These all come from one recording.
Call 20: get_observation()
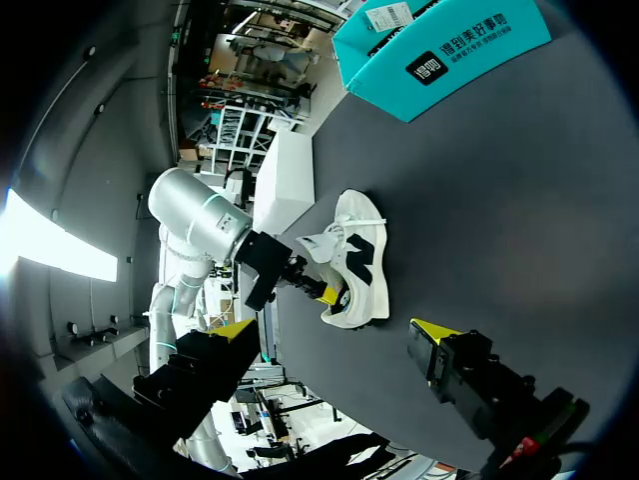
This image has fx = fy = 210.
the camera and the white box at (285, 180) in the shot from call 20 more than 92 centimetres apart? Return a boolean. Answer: False
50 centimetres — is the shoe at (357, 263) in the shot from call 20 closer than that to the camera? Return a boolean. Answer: True
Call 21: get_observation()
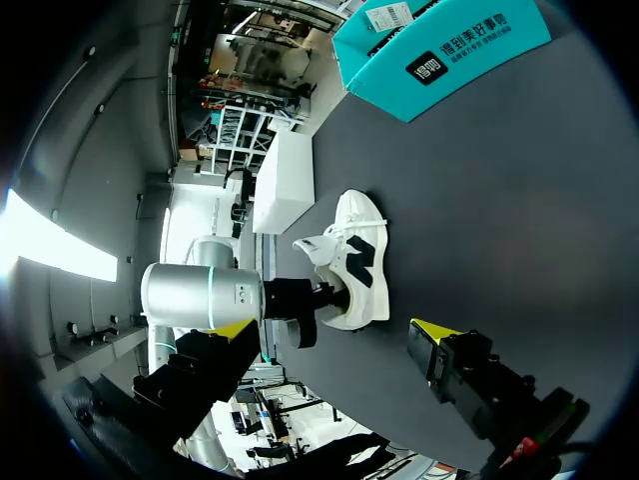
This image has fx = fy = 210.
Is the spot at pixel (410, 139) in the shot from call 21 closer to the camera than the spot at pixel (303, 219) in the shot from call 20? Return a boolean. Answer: True
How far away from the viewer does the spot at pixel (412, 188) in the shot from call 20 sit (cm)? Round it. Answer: Roughly 36 centimetres
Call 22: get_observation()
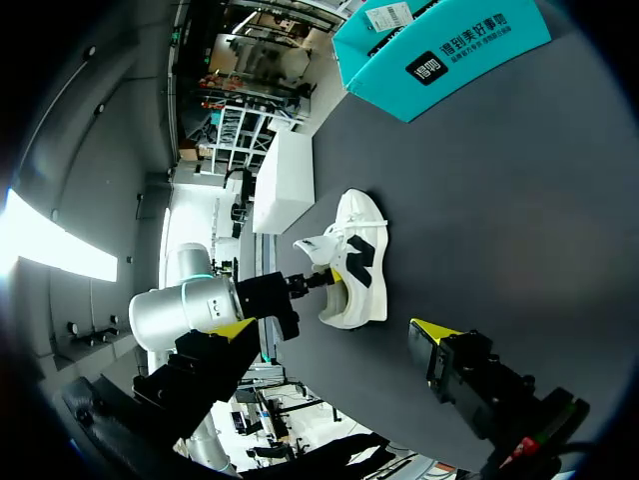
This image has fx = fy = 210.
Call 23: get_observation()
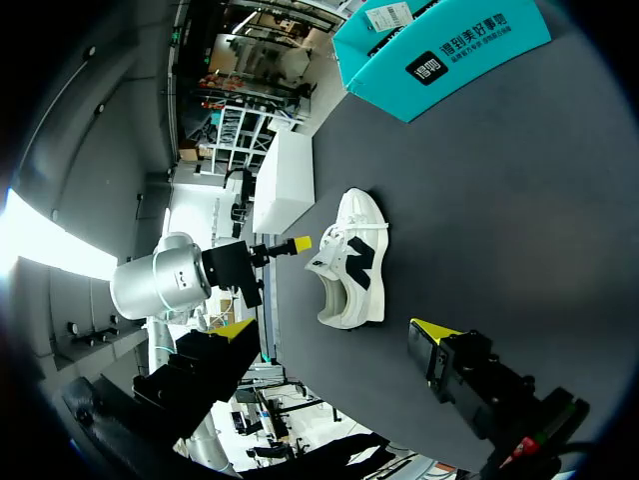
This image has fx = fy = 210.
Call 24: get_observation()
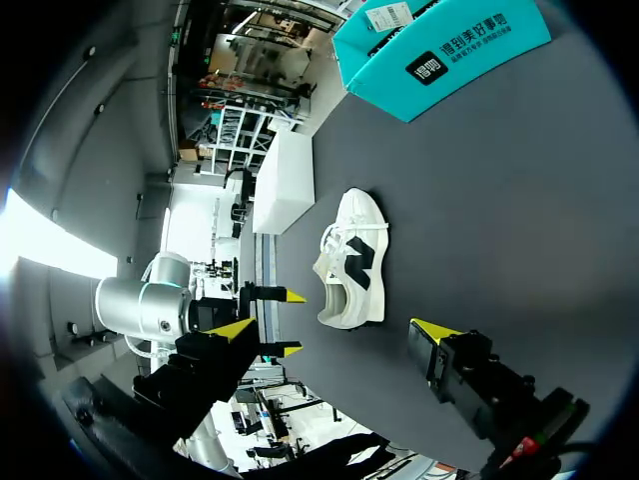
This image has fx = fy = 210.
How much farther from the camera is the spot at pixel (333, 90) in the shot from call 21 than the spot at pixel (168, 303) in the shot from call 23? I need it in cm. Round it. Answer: 206 centimetres
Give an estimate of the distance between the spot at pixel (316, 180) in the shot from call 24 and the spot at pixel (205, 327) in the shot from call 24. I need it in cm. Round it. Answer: Roughly 58 centimetres
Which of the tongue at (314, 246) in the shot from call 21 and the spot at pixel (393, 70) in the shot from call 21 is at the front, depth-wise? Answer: The spot at pixel (393, 70) in the shot from call 21
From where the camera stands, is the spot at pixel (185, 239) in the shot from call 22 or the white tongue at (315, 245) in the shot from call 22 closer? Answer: The white tongue at (315, 245) in the shot from call 22
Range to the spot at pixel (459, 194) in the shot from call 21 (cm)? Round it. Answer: Roughly 27 centimetres
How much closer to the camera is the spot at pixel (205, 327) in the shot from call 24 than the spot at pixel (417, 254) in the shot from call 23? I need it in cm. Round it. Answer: 10 centimetres
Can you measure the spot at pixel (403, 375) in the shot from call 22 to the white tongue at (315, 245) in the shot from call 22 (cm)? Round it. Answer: Roughly 30 centimetres
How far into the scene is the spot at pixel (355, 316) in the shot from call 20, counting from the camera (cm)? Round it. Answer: Roughly 36 centimetres
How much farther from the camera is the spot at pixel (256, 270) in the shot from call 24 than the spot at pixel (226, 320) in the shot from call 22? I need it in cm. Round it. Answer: 127 centimetres
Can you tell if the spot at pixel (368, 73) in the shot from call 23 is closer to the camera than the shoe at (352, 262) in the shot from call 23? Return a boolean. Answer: True
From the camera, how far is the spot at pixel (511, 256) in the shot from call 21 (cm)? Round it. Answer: Roughly 20 centimetres
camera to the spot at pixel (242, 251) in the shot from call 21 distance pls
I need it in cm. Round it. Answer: Roughly 232 centimetres
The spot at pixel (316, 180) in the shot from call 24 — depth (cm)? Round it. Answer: Roughly 70 centimetres
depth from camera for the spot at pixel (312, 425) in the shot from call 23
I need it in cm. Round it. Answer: Roughly 233 centimetres
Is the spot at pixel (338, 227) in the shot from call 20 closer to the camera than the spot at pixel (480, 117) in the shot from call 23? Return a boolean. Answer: False
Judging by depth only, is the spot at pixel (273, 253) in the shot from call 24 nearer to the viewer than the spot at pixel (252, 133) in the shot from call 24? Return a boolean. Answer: True
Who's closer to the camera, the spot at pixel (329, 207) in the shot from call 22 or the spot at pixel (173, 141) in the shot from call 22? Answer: The spot at pixel (329, 207) in the shot from call 22
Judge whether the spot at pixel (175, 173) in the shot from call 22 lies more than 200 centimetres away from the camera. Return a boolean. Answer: True
